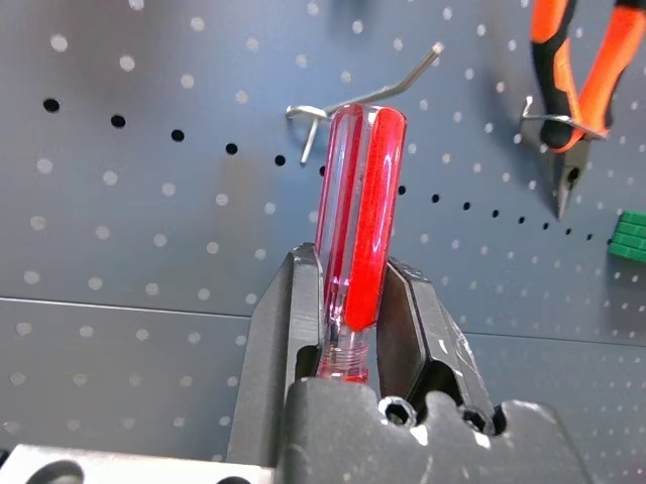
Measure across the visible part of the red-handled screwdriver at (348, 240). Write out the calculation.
Real span ≈ 3.2 cm
Opposite edges: (316, 236), (388, 247)
Span in pixels = sqrt((388 - 316)^2 + (247 - 236)^2) = 73 px
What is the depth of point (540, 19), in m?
0.20
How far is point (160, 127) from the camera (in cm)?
18.8
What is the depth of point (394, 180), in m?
0.16
